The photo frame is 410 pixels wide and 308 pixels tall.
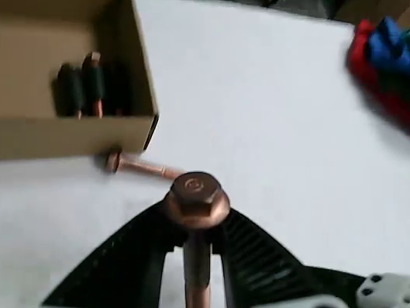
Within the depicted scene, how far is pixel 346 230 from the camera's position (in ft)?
1.14

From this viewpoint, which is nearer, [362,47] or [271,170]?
[271,170]

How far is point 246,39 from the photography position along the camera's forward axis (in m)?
0.45

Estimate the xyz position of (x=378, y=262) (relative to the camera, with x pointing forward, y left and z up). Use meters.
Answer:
(0.341, -0.170, -0.106)

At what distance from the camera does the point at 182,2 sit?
444mm

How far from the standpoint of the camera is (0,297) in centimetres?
22.2

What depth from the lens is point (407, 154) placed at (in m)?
0.45

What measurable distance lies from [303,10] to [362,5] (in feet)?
1.20

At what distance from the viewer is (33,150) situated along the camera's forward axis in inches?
10.52

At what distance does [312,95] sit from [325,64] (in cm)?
7.5

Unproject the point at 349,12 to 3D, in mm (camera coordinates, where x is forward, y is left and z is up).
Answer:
(2208, -918, 898)

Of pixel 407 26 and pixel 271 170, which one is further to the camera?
pixel 407 26

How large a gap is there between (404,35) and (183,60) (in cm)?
32.8

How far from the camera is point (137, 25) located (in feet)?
1.03

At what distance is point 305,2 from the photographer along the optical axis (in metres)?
2.36

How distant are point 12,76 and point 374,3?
221.5 centimetres

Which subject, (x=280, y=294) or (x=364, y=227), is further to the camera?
(x=364, y=227)
